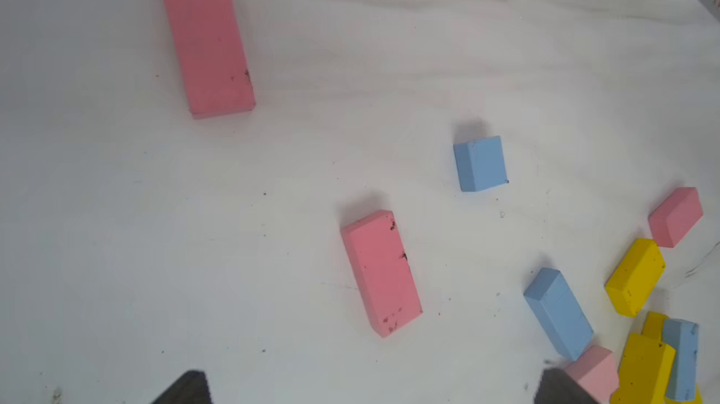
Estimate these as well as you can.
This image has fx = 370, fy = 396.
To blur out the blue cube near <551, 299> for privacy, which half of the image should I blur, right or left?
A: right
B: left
A
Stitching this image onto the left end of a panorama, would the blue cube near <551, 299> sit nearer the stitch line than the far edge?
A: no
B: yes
B
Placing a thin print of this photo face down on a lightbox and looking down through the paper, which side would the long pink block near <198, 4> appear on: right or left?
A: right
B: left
A
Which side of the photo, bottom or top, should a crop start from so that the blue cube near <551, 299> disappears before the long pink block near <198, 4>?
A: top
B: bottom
B
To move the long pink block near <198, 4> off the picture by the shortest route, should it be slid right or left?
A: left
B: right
A
